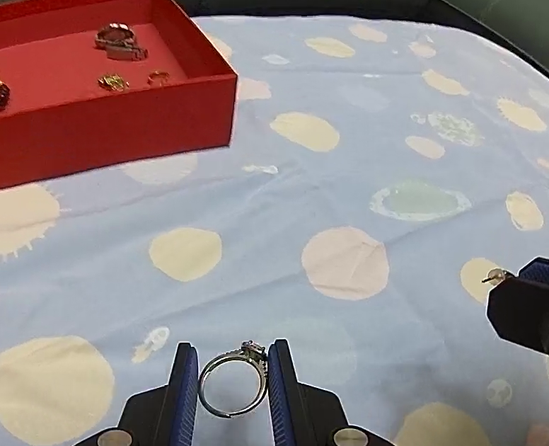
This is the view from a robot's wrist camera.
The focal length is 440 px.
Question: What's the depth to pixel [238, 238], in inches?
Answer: Approximately 8.7 inches.

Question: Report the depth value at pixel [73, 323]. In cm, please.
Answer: Approximately 17.1 centimetres.

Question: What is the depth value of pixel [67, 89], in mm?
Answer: Approximately 305 millimetres.

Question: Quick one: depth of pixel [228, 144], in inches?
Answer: Approximately 10.7 inches.

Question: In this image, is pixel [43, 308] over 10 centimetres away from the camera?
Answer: Yes.

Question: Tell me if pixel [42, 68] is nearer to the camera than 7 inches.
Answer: No.

